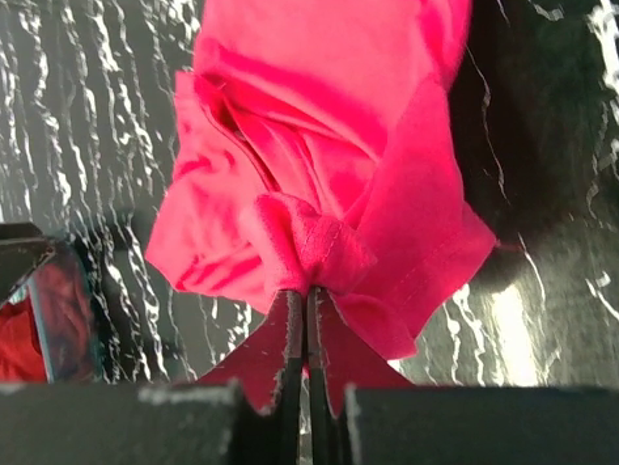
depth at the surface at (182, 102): 39.5 cm
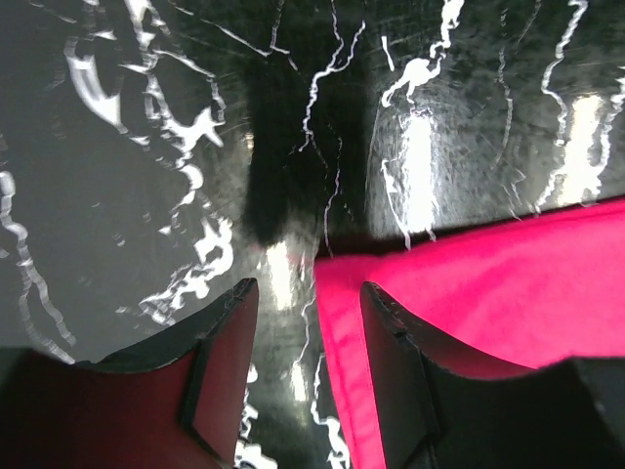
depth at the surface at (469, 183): 15.0 cm
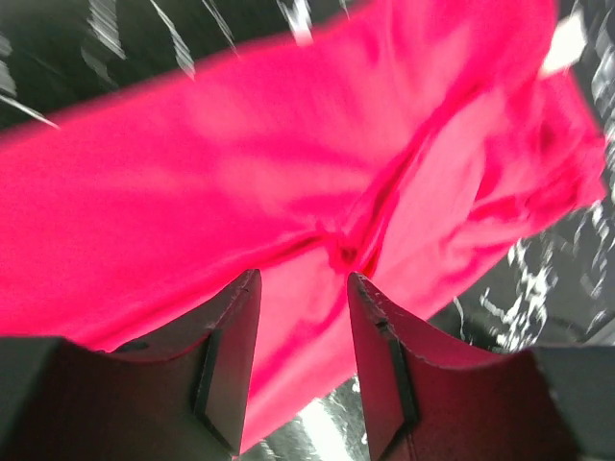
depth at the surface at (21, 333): 18.0 cm
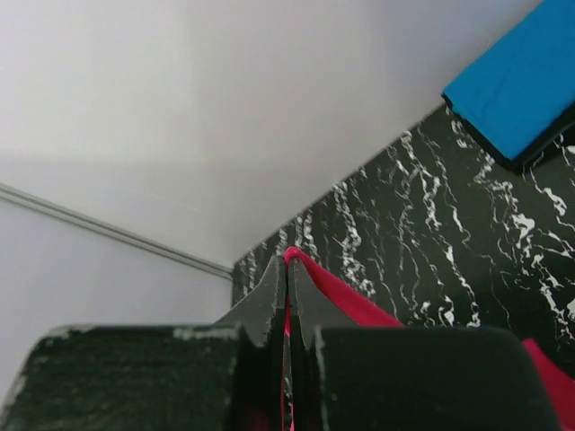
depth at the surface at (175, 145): 82.4 cm
